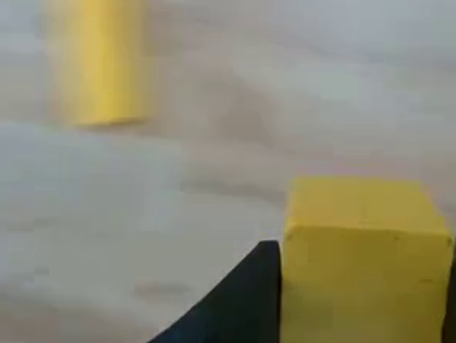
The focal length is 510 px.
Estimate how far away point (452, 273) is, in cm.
8.6
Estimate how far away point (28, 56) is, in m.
0.275
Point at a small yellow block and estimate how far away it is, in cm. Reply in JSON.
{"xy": [361, 267], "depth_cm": 8.6}
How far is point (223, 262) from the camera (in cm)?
24.6
